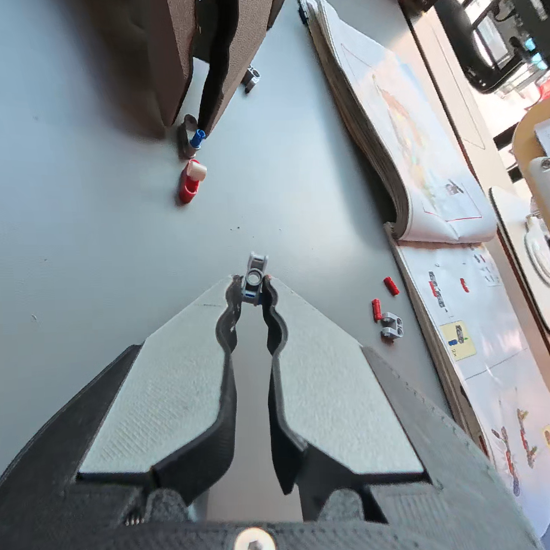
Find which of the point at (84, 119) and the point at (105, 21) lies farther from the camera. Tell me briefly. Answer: The point at (105, 21).
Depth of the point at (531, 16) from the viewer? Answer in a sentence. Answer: It's roughly 165.1 cm from the lens.
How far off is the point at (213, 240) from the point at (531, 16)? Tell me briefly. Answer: approx 209.2 cm
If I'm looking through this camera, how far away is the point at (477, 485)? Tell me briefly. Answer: Estimated at 6.1 cm.
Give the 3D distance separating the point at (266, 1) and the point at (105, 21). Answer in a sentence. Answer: They're about 8.9 cm apart.
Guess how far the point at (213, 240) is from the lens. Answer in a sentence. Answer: That's 18.8 cm.
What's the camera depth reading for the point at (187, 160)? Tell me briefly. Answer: Somewhere near 19.9 cm.
